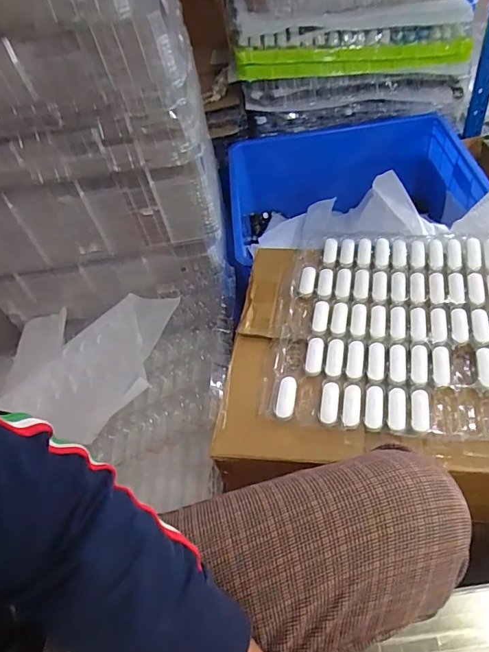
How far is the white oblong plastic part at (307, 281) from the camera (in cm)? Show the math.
Edge pixels: (310, 266), (304, 297)
Physical size ≈ 5.4 cm
Size in pixels = sqrt((310 - 304)^2 + (297 - 266)^2) = 32 px
Focal length ≈ 430 px
Distance from the camera = focal length * physical size / size in pixels = 430 * 5.4 / 32 = 72.6 cm
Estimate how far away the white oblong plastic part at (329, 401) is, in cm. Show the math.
Edge pixels: (332, 382), (327, 425)
Physical size ≈ 6.0 cm
Size in pixels = sqrt((332 - 327)^2 + (425 - 382)^2) = 43 px
Distance from the camera = focal length * physical size / size in pixels = 430 * 6.0 / 43 = 60.0 cm
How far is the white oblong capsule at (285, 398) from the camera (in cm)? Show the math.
Edge pixels: (289, 376), (282, 419)
Physical size ≈ 6.2 cm
Size in pixels = sqrt((289 - 282)^2 + (419 - 376)^2) = 44 px
Distance from the camera = focal length * physical size / size in pixels = 430 * 6.2 / 44 = 60.6 cm
